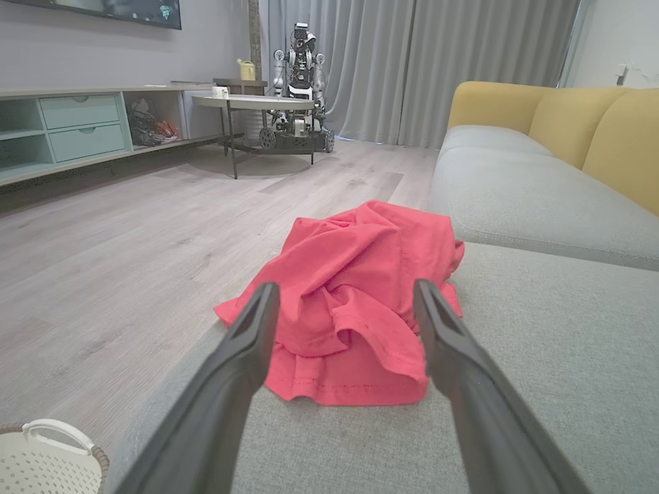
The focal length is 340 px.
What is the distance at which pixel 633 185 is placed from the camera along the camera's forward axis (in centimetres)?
101.1

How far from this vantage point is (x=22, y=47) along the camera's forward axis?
1642 mm

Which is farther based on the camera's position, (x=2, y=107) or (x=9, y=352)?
(x=2, y=107)

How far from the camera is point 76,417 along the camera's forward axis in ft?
2.05

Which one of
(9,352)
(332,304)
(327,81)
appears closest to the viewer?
(332,304)

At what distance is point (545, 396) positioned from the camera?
0.823 feet

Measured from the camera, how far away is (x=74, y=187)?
186.4 centimetres

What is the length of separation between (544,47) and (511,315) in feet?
12.07

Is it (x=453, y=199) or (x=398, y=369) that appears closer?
(x=398, y=369)

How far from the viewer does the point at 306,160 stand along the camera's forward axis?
2.71 metres

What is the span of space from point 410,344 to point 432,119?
3.69m

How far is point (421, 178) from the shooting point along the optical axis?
240.5 centimetres

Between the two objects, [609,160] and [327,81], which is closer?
[609,160]

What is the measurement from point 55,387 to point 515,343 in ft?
2.83

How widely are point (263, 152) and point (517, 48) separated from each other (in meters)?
2.54

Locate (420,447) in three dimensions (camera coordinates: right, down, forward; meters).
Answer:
(0.063, 0.140, 0.224)

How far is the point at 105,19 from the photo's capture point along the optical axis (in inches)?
78.26

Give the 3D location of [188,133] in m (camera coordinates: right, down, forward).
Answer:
(-0.962, -0.777, 2.356)

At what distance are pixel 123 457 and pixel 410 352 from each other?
23.1 cm

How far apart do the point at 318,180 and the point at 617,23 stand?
6.990ft

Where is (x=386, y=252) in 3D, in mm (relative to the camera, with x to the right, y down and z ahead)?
(50, 5, 294)

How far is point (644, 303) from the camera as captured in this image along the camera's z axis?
360 millimetres

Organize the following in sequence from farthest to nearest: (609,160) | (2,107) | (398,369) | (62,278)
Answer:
(2,107), (609,160), (62,278), (398,369)
